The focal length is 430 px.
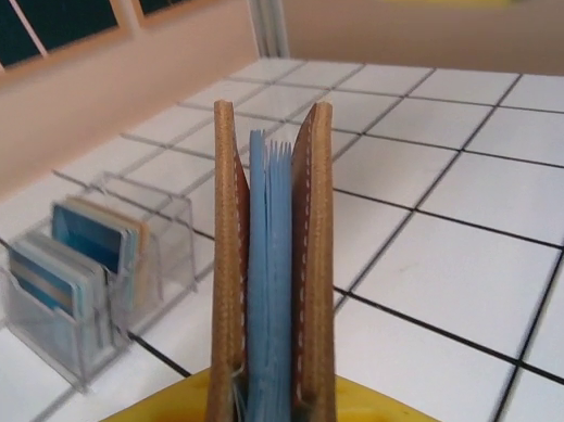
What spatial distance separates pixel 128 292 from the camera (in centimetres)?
25.3

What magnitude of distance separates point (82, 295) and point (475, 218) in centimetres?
26.9

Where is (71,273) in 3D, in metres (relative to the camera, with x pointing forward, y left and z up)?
(0.244, 0.123, -0.037)

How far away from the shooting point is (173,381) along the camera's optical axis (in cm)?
23.9

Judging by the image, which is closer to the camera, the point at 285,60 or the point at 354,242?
the point at 354,242

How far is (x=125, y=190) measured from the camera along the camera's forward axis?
432 mm

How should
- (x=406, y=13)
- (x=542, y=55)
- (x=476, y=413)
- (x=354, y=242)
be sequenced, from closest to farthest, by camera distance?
(x=476, y=413) < (x=354, y=242) < (x=542, y=55) < (x=406, y=13)

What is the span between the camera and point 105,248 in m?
0.26

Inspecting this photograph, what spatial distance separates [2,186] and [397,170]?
0.43 metres

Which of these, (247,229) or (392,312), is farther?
(392,312)

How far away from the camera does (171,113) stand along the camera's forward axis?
1.938 feet

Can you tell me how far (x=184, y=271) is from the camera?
31.6 cm

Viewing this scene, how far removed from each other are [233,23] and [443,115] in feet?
1.36

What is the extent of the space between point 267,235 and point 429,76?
54.9 centimetres

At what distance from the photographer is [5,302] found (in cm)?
29.0

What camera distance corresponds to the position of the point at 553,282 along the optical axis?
25.8cm

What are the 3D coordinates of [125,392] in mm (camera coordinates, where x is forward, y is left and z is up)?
(238, 90, -104)

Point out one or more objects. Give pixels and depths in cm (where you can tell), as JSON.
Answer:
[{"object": "card holder", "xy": [314, 283], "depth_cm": 5.6}, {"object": "blue credit cards", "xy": [271, 295], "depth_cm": 5.8}, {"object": "clear plastic box", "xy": [74, 348]}]
